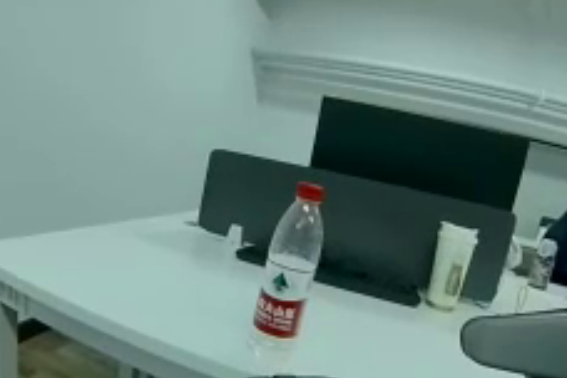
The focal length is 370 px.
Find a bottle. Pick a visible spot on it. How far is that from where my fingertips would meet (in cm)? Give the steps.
Where the fingertips would meet: pixel (288, 374), depth ≈ 11.0 cm
Bottle: pixel (297, 239), depth ≈ 44.6 cm
Forward = object depth - fingertip depth = 44.6 - 11.0 = 33.6 cm
Right of the fingertips ≈ 3.3 cm
Down from the fingertips ≈ -0.8 cm
Total distance = √(forward² + right² + down²) = √(33.6² + 3.3² + (-0.8)²) = 33.8 cm
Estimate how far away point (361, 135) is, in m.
1.043
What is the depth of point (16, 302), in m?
0.551
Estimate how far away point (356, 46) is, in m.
3.563
